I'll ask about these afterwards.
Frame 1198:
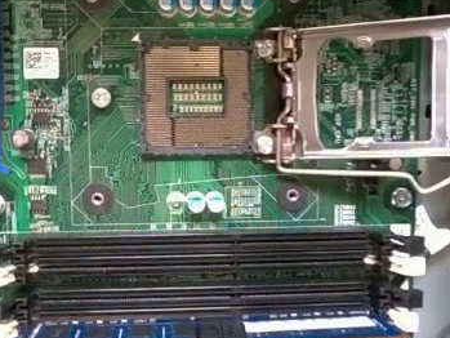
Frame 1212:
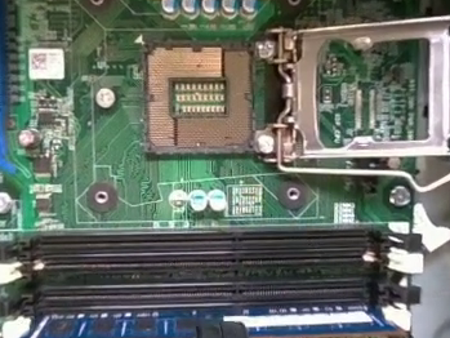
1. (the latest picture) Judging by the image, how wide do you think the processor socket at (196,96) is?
39 millimetres
